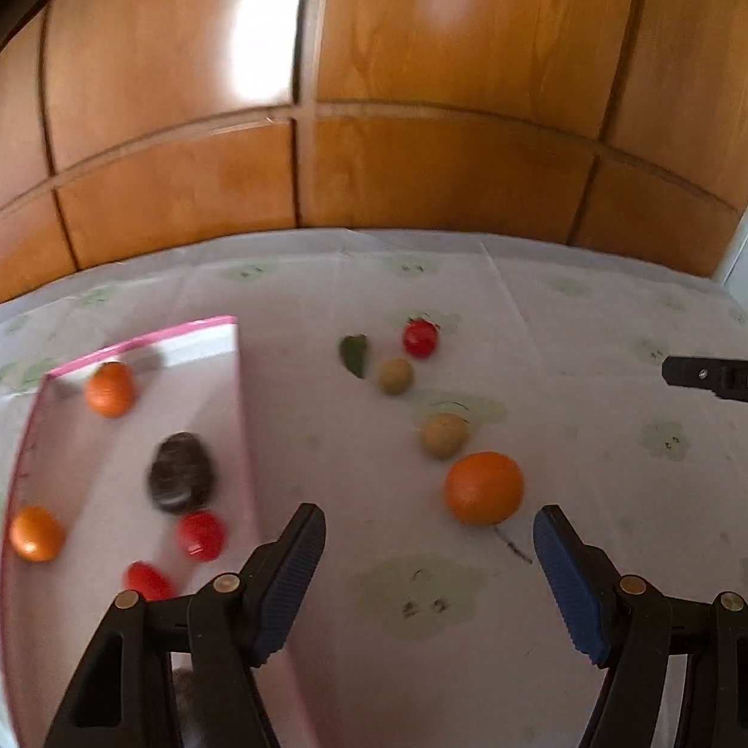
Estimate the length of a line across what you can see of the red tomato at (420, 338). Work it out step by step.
Real size ≈ 2.8 cm
Opposite edges: (403, 331), (438, 347)
Size in the image = √((438 − 403)² + (347 − 331)²) = 38 px
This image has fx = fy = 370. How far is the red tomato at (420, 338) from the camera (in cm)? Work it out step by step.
Distance from the camera = focal length × real size / size in the image = 370 × 2.8 / 38 = 27.3 cm
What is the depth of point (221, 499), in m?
0.179
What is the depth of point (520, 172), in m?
0.401
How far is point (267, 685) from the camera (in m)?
0.123
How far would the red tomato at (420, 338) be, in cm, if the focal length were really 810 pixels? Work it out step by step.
Distance from the camera = focal length × real size / size in the image = 810 × 2.8 / 38 = 59.7 cm
